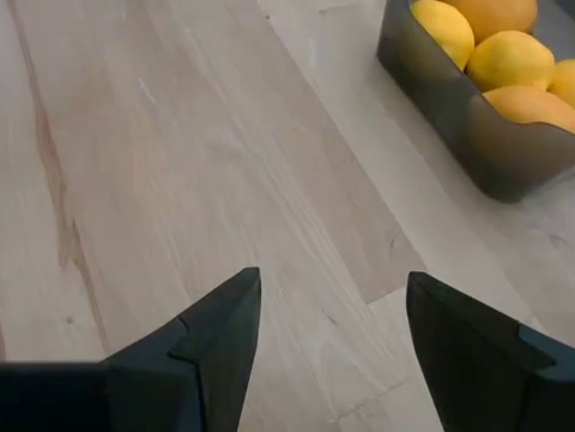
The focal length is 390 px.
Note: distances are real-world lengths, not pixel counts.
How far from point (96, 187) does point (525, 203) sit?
0.294 m

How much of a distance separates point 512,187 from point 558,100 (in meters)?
0.062

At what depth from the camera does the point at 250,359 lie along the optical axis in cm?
9.6

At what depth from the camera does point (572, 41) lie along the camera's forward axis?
0.360 meters

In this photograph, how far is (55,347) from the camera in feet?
0.674

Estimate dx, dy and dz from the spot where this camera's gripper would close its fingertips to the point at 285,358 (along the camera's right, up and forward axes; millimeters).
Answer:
(-15, -58, 103)

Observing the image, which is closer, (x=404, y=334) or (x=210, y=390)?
(x=210, y=390)

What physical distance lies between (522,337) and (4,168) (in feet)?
0.966

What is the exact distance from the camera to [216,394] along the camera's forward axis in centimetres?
6.6

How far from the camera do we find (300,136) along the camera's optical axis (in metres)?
0.284

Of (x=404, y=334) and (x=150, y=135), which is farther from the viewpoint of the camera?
(x=150, y=135)

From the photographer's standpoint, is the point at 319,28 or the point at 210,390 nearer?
the point at 210,390

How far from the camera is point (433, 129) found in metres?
0.297

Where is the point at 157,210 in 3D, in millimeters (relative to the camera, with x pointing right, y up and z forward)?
(-82, 3, 247)

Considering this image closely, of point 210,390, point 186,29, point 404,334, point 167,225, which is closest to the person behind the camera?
point 210,390

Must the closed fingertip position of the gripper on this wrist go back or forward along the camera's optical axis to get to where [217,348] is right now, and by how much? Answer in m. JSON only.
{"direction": "back", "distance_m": 0.044}

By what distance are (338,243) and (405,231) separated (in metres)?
0.047

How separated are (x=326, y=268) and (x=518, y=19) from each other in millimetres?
243

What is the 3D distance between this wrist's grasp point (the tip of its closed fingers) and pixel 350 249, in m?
0.139

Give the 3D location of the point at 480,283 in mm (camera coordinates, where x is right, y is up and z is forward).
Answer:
(123, -43, 242)

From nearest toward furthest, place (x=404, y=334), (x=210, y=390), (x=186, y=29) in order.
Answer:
1. (x=210, y=390)
2. (x=404, y=334)
3. (x=186, y=29)

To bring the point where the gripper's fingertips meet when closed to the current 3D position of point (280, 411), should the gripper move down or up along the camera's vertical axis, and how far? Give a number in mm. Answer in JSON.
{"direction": "down", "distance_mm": 81}

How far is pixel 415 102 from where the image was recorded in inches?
11.96

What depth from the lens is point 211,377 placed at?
0.207ft

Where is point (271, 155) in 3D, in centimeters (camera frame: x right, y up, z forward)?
(-1.1, 4.2, 27.4)

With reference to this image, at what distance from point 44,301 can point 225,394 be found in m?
0.189

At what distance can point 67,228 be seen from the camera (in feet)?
0.778
